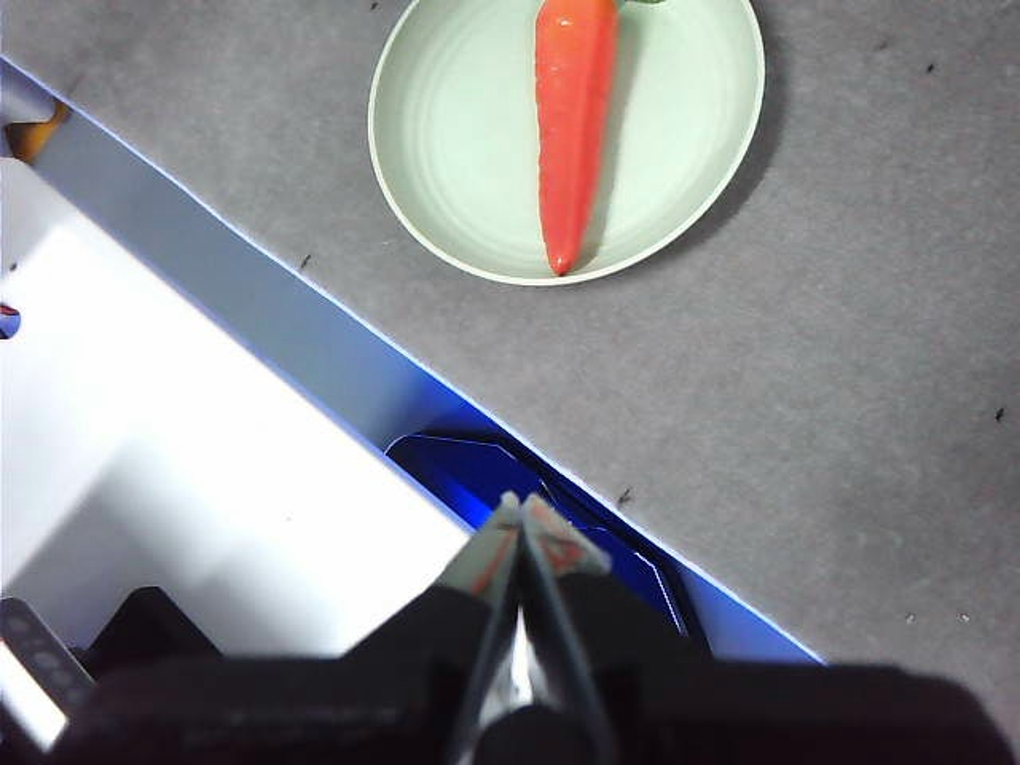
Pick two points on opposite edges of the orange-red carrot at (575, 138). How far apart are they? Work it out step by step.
True size: about 3.2 cm
Endpoints: (538, 137), (603, 140)
Apparent size = sqrt((603 - 538)^2 + (140 - 137)^2) = 65 px
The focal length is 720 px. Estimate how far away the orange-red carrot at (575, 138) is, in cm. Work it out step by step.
Distance = focal length * true size / apparent size = 720 * 3.2 / 65 = 35.4 cm
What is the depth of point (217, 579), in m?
0.38
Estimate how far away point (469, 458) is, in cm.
101.0
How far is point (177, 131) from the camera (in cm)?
43.6
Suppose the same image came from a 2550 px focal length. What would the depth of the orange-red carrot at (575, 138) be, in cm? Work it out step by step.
Distance = focal length * true size / apparent size = 2550 * 3.2 / 65 = 125.5 cm
